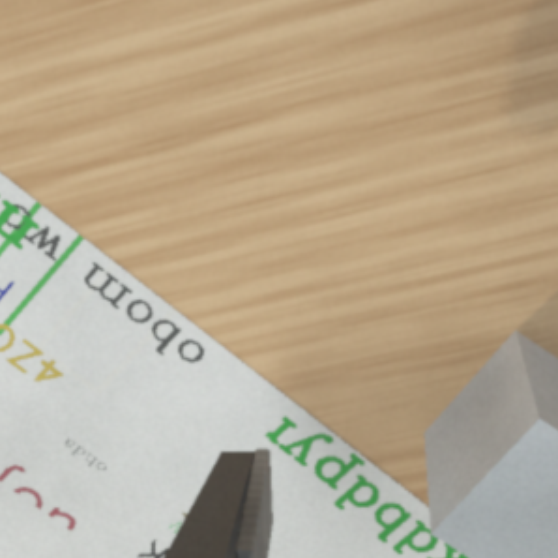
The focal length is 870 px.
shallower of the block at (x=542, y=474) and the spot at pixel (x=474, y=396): The block at (x=542, y=474).
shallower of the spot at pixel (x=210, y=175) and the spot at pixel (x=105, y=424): The spot at pixel (x=210, y=175).
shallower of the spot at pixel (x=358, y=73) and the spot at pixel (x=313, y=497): The spot at pixel (x=358, y=73).
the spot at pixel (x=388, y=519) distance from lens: 178 millimeters.
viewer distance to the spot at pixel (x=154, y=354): 167 millimeters.
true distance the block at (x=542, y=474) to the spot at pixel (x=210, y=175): 73 millimeters.
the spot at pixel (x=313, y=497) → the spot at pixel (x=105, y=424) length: 43 millimeters.
